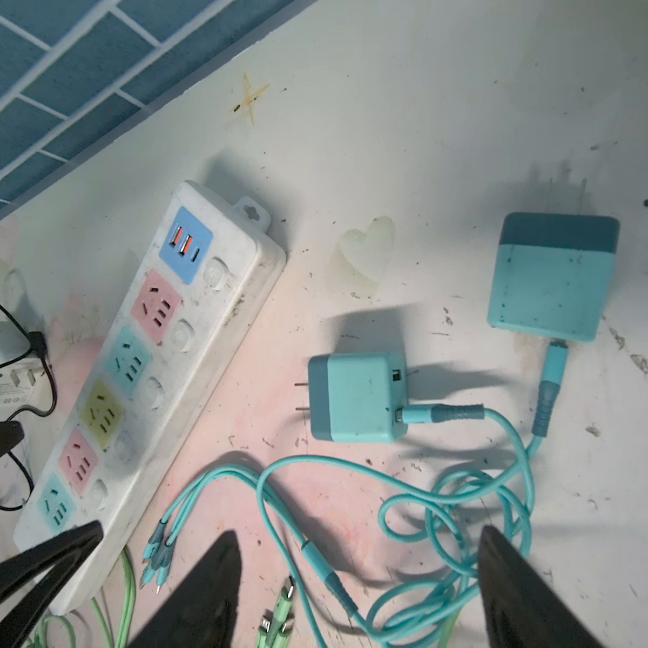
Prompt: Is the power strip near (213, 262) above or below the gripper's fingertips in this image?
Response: above

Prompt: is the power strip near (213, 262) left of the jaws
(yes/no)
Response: yes

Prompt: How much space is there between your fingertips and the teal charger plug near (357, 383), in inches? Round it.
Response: 3 in

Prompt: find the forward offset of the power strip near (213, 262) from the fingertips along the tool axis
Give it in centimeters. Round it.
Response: 15 cm

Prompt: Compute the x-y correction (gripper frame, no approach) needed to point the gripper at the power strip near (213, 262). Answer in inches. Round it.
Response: 3 in left; 1 in up

